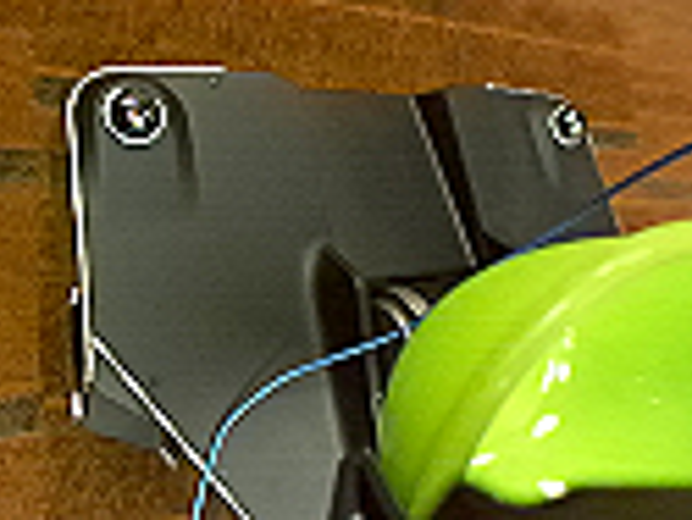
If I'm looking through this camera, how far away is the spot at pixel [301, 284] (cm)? Somewhere near 45.8 cm.
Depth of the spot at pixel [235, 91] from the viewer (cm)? Maybe 48.9 cm.
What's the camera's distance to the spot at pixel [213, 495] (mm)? About 423 mm from the camera.
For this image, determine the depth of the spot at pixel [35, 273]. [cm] Depth: 63.4 cm.
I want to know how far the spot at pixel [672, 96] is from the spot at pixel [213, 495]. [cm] Roughly 144.6 cm.
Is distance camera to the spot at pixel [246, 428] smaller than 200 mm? no
